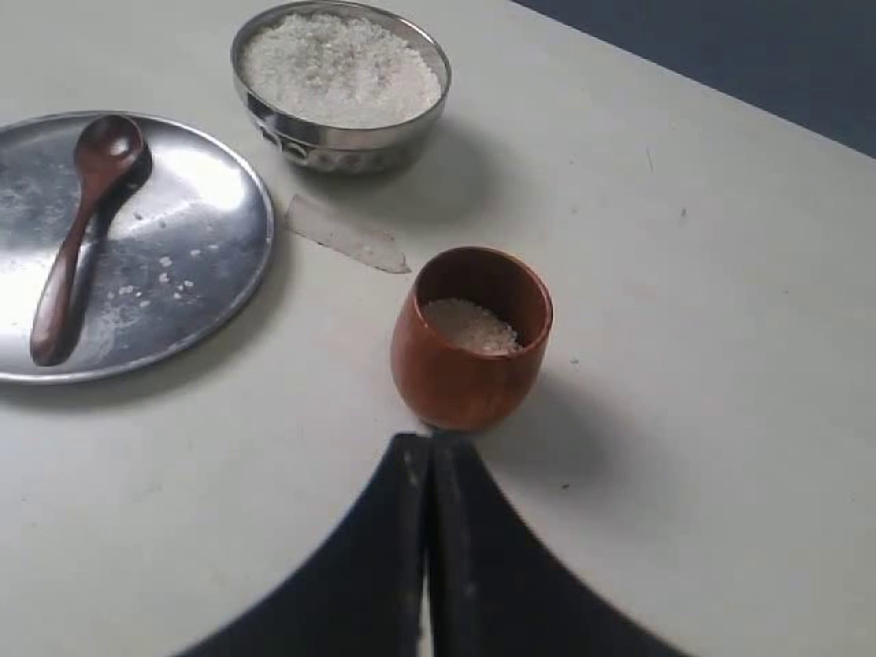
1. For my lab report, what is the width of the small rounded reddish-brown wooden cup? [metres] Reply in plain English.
It's about 0.069 m across.
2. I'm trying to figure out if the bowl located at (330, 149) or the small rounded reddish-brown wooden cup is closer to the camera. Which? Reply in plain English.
It looks like the small rounded reddish-brown wooden cup is nearer.
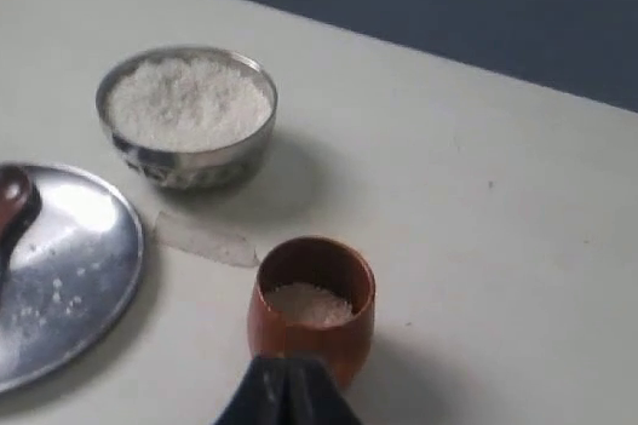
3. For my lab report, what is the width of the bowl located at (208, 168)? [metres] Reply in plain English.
It's about 0.130 m across.
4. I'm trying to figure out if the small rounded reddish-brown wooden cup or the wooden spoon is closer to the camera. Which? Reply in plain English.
It looks like the small rounded reddish-brown wooden cup is nearer.
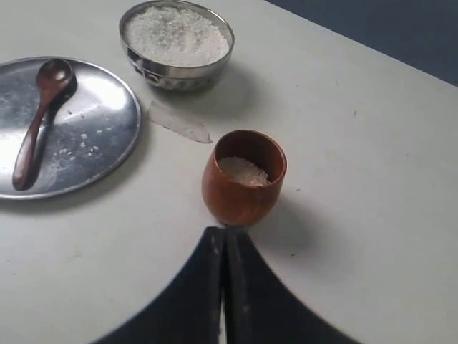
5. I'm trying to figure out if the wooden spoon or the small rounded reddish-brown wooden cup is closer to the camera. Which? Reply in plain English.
It looks like the small rounded reddish-brown wooden cup is nearer.
